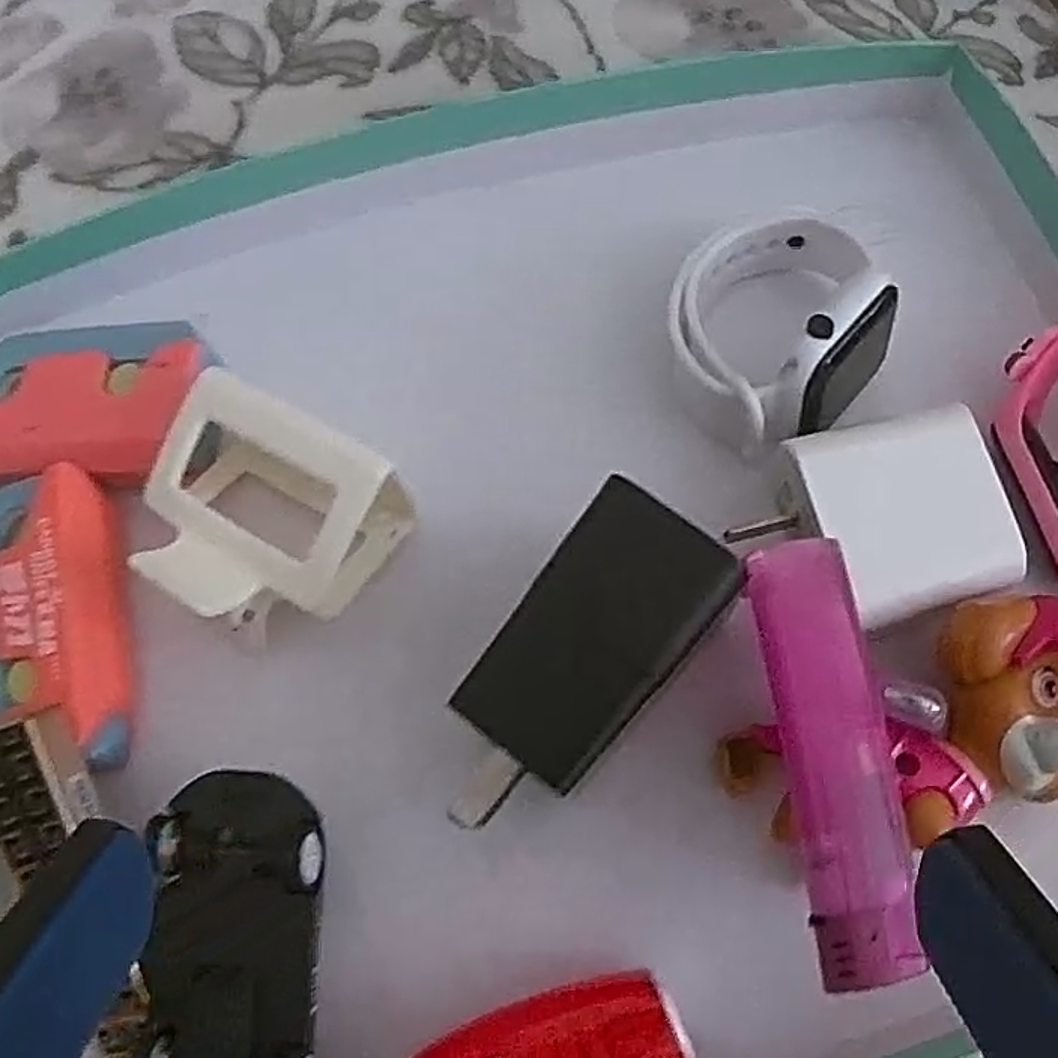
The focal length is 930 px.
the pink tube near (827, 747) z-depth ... 15.1 cm.
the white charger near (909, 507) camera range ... 17.1 cm.
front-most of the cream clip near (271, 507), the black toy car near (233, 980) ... The black toy car.
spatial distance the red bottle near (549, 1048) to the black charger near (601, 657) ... 7.4 cm.
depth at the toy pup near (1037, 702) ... 15.3 cm.
